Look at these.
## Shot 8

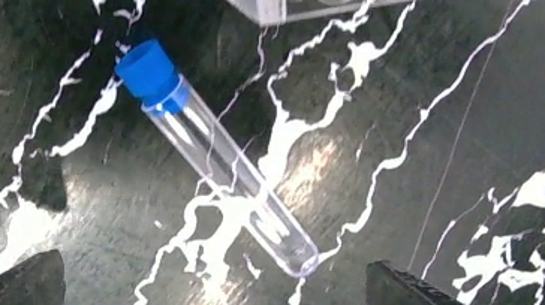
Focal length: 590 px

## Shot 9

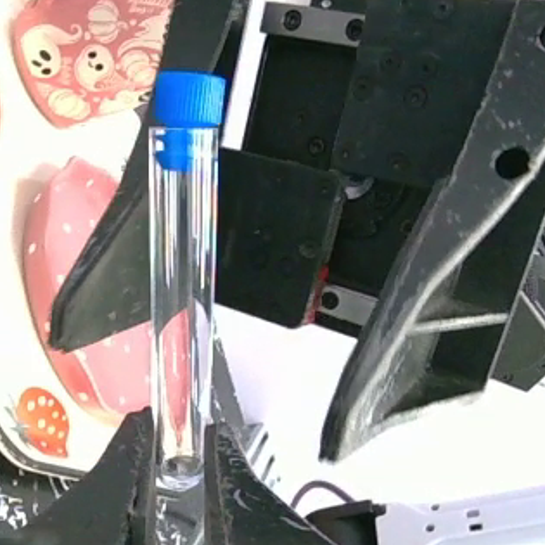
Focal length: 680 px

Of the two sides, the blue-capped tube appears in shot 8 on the left.
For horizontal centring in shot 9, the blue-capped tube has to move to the right.
